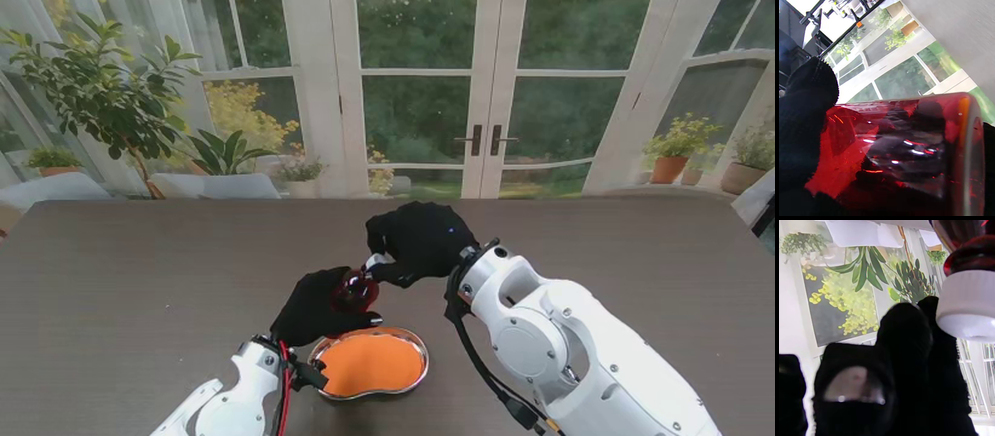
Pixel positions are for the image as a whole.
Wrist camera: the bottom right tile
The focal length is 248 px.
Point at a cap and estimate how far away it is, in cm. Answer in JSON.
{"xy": [979, 306], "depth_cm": 8.0}
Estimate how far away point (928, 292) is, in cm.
92.2
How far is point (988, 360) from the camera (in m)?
1.287
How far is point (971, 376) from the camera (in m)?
1.120
